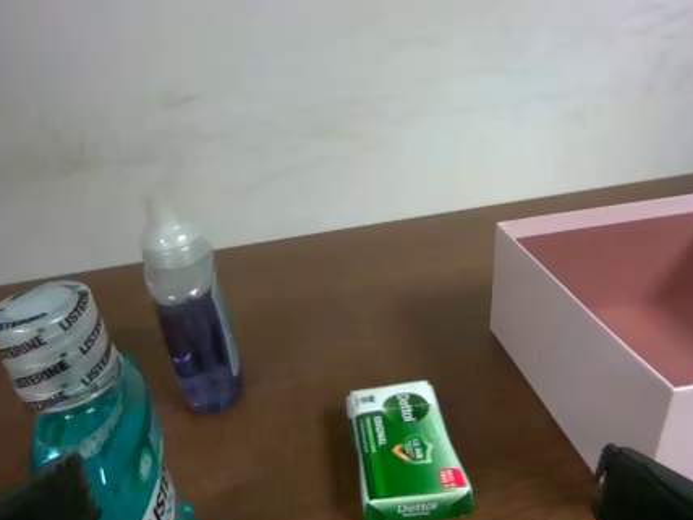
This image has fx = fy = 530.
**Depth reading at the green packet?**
269 millimetres

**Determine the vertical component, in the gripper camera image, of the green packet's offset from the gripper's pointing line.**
down by 135 millimetres

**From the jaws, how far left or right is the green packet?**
right by 34 millimetres

